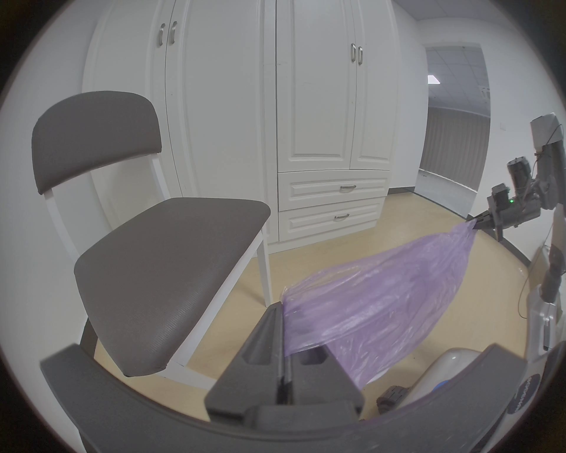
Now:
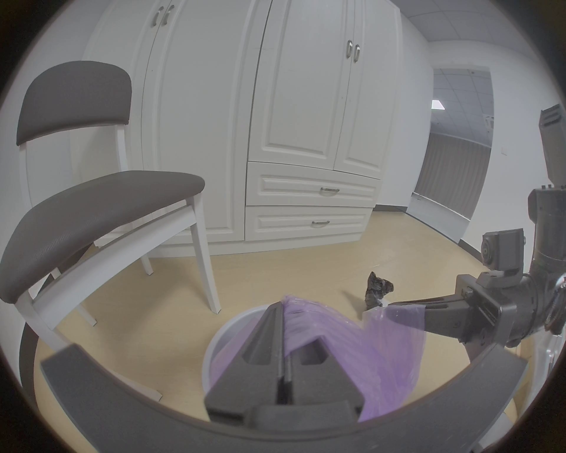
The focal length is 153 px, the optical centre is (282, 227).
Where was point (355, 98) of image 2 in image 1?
[363, 100]
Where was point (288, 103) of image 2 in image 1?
[307, 115]
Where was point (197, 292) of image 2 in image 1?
[248, 293]
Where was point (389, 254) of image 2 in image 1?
[404, 237]
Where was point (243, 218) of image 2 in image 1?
[276, 223]
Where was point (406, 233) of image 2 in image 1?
[417, 214]
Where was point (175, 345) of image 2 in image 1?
[243, 342]
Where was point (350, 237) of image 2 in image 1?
[367, 225]
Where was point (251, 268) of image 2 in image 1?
[289, 264]
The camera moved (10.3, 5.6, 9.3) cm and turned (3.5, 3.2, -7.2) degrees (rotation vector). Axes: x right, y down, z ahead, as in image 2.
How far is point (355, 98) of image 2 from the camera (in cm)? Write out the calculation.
Same point in image 1: (363, 100)
Lens distortion: too large to triangulate
Depth ≈ 53.0 cm
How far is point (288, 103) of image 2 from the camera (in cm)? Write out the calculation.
Same point in image 1: (307, 115)
Lens distortion: too large to triangulate
Depth ≈ 48.0 cm
